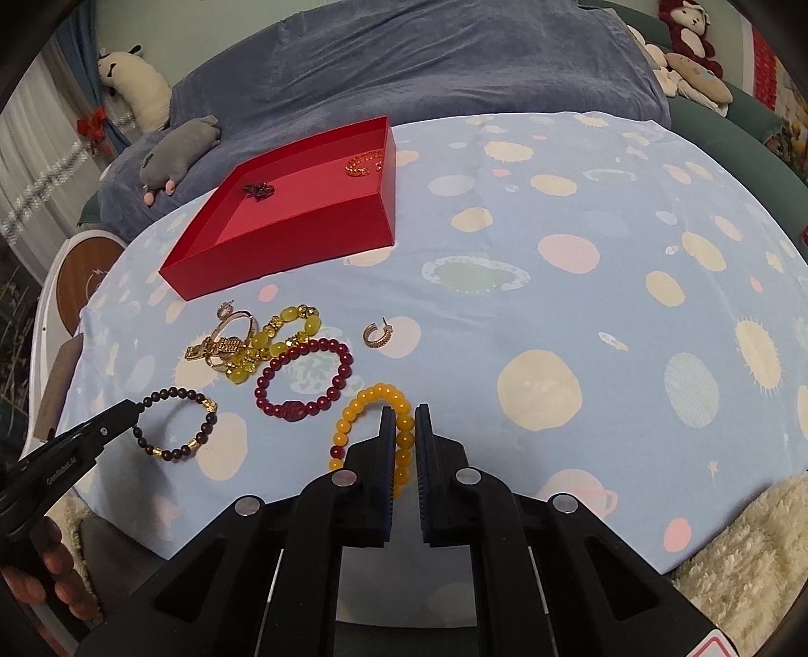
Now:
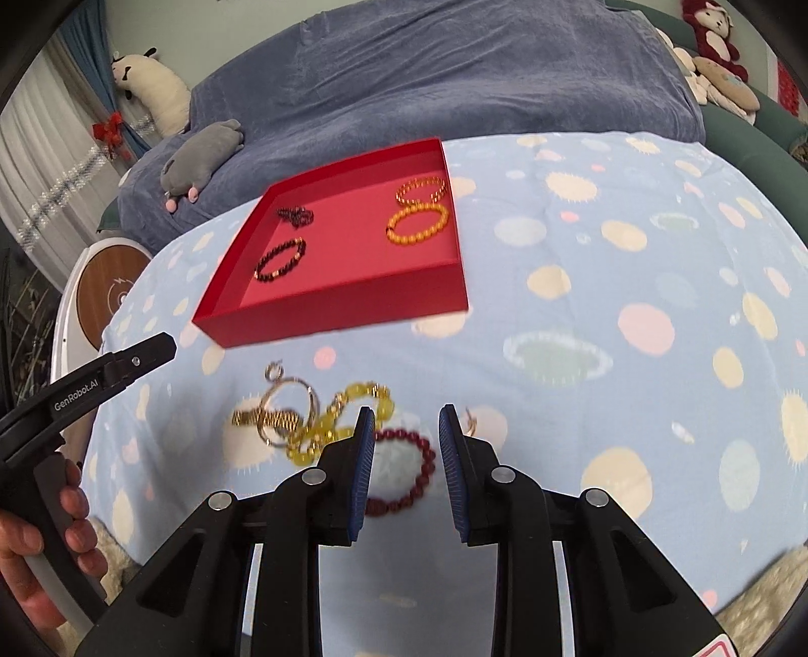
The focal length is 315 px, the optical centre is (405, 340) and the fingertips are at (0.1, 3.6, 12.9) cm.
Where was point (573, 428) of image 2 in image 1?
[487, 332]
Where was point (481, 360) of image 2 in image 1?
[401, 281]
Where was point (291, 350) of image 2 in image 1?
[241, 291]
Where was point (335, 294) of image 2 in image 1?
[277, 231]
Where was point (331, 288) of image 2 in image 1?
[273, 225]
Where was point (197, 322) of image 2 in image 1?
[164, 273]
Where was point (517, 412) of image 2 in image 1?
[430, 319]
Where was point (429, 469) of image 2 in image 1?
[346, 372]
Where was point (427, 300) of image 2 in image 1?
[357, 236]
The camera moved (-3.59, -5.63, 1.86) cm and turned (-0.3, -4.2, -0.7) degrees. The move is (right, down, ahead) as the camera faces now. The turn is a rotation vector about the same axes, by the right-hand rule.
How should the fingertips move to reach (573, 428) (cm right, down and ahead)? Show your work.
Same point in image 1: (487, 332)
Lens distortion: too large to triangulate
Depth ≈ 15.8 cm
Right of the camera ≈ 9.7 cm
Down from the camera ≈ 5.1 cm
Offset = (right, down, depth) - fingertips = (9.7, 5.1, 15.8) - (0.1, 3.6, 12.9) = (9.6, 1.5, 2.9) cm
Between the fingers? no
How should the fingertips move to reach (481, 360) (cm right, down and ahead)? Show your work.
Same point in image 1: (401, 281)
Lens distortion: small
With the camera's turn undone = (401, 281) rotated by (0.3, 4.2, 0.7) degrees = (425, 279)
Disparity in y = 279 - 360 = -81 px
Pixels from centre = 279 - 340 = -61 px
Depth = (focal length * move down - pixels from centre * move ahead) / disparity = (315 * (-5.63) - (-61) * 1.86) / (-81) = (-1773.45 - (-113.46)) / (-81) = -1659.99 / (-81) = 20.5 cm
Right of the camera = (x - centre x) * depth / focal length = (481 - 405) * 20.5 / 315 = 4.9 cm
Down from the camera = (y - centre y) * depth / focal length = (360 - 340) * 20.5 / 315 = 1.3 cm
Offset = (right, down, depth) - fingertips = (4.9, 1.3, 20.5) - (0.1, 3.6, 12.9) = (4.8, -2.3, 7.6) cm
Between the fingers? no
